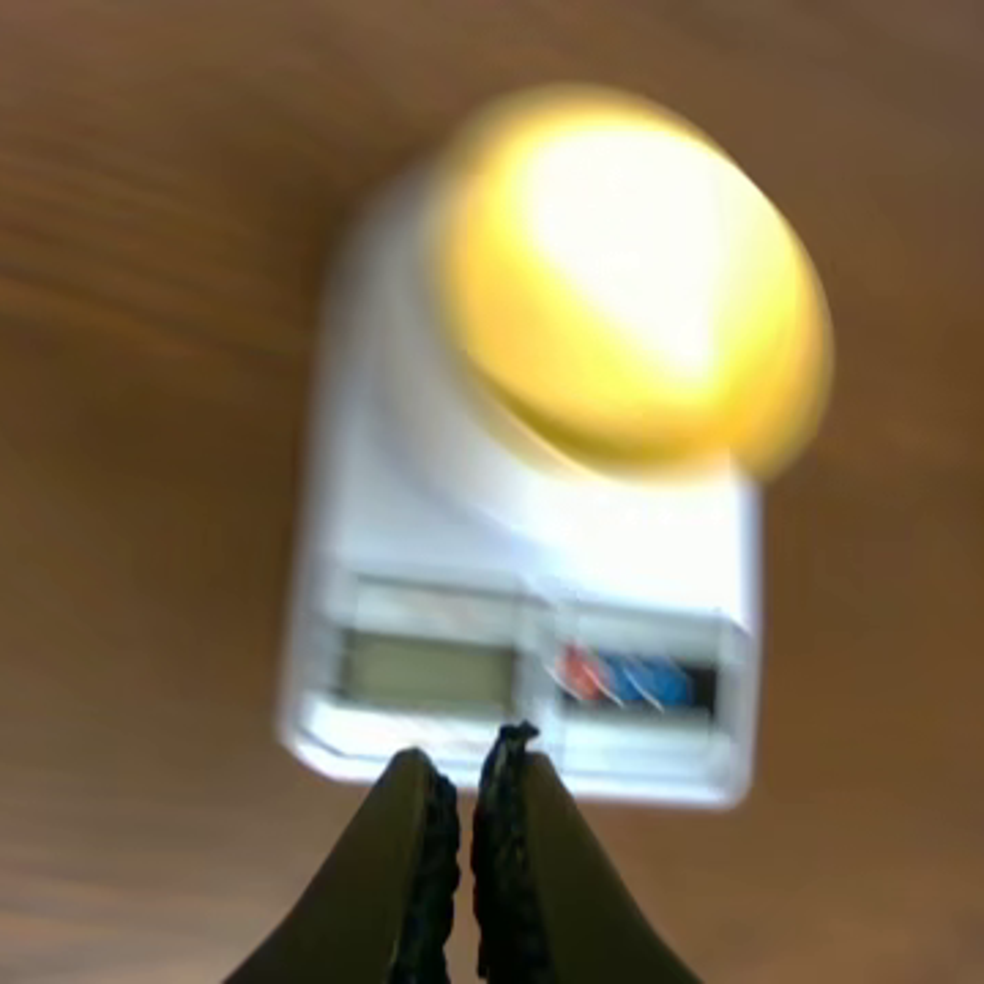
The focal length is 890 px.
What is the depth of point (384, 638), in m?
0.277
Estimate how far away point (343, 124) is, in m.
0.342
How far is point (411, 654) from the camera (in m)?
0.278
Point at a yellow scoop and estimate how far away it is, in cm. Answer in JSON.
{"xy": [635, 310], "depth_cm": 30.0}
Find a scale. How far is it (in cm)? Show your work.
Pixel: (526, 589)
Edge pixels: (306, 466), (759, 506)
Apparent size = sqrt((759 - 306)^2 + (506 - 466)^2) = 455 px
Real size ≈ 16.2 cm
Distance = focal length * real size / apparent size = 890 * 16.2 / 455 = 31.7 cm
